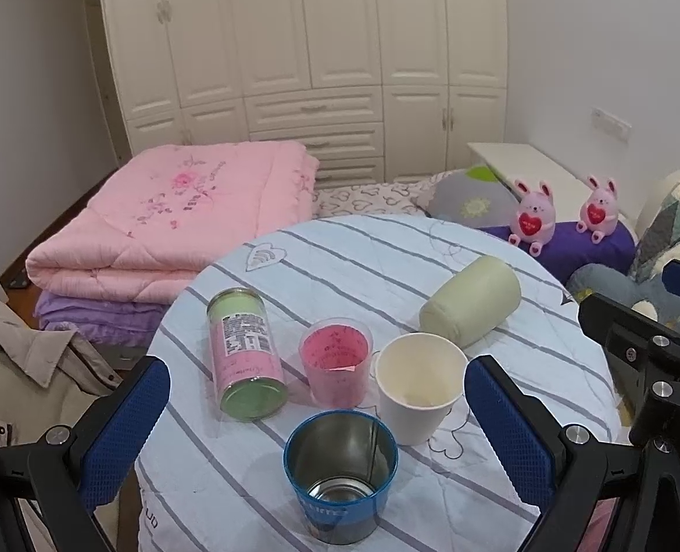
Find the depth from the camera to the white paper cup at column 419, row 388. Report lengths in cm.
Approx. 31.9 centimeters.
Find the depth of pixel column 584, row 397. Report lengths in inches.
Approx. 11.7 inches.
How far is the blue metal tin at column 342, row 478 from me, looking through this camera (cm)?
Approx. 26.7 centimeters.
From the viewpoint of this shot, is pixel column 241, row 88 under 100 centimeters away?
No.
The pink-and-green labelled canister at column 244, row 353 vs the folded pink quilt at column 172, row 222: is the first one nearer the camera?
Yes.
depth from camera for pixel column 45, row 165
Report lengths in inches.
Approx. 80.2 inches.
